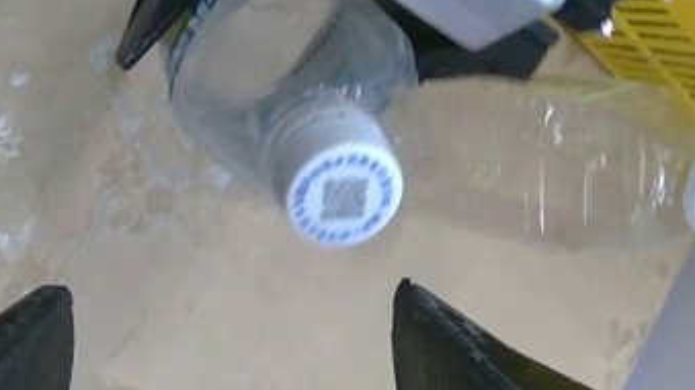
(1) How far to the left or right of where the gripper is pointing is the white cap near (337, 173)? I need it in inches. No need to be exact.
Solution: Around 1 in to the right.
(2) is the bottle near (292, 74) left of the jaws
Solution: no
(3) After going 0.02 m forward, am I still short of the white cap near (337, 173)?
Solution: yes
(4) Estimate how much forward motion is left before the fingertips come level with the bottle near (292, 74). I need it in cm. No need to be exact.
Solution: Close to 9 cm.
